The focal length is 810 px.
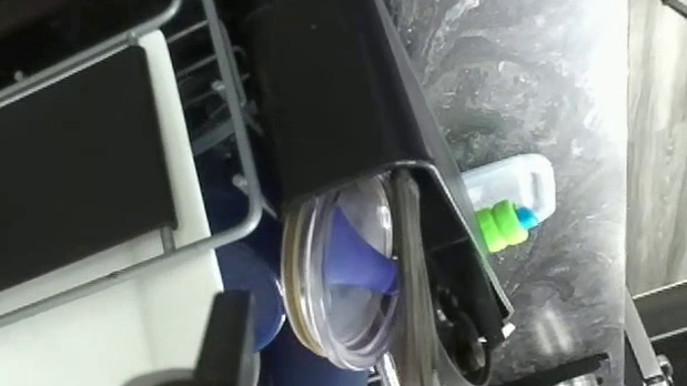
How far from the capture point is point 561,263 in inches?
39.90

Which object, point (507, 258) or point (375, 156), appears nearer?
point (375, 156)

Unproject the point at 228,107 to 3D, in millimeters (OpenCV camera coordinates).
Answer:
(-43, -32, 302)

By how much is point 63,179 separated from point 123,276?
50 millimetres

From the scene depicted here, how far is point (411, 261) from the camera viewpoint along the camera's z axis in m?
0.253

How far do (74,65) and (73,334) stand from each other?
4.29 inches

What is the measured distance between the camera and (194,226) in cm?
28.9

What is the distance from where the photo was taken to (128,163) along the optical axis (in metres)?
0.305

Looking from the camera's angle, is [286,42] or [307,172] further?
[286,42]

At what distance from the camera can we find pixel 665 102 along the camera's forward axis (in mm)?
2877

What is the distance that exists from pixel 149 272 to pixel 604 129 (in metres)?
0.496

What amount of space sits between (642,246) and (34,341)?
14.668 ft

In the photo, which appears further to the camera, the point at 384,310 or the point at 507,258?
the point at 507,258

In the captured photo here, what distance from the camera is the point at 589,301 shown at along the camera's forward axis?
4.054 feet

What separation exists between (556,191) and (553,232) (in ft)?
0.411

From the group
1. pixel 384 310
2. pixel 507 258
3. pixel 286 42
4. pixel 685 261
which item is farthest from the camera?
pixel 685 261

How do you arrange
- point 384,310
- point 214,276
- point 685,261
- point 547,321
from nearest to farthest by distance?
point 214,276 < point 384,310 < point 547,321 < point 685,261

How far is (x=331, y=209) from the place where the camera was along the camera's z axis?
0.969 feet

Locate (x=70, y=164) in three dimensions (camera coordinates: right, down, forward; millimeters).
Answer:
(-106, -11, 313)

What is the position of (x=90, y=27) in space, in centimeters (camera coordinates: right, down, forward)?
(-10.6, -6.9, 34.2)

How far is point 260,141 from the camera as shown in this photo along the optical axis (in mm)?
305

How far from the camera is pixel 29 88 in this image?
0.335 metres

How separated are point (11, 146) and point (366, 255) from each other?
14.9 cm
